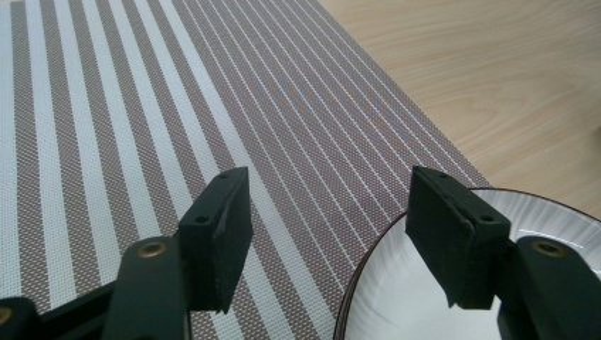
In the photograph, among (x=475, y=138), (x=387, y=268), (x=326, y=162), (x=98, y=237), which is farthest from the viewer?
(x=475, y=138)

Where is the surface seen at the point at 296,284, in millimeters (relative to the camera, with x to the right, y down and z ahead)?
(-2, 64, 170)

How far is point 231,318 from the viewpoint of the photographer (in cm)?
15.7

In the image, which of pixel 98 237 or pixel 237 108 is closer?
pixel 98 237

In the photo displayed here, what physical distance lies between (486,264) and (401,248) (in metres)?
0.086

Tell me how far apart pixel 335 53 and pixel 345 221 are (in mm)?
176

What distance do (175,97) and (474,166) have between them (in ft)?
0.779

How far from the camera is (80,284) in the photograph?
0.518 feet

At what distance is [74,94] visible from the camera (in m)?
0.230

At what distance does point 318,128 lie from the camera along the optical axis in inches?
9.36

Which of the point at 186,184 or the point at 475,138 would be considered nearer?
the point at 186,184

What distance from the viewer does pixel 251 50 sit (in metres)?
0.283

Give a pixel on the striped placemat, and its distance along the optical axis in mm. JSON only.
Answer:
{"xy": [177, 128], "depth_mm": 223}

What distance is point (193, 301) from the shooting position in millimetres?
72

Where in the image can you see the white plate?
(440, 298)

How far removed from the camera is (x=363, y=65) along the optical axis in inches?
11.37

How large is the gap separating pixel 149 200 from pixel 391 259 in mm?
145

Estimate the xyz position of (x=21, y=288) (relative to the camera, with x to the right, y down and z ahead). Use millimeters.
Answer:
(-140, 60, 154)

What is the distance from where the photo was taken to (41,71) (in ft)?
0.785
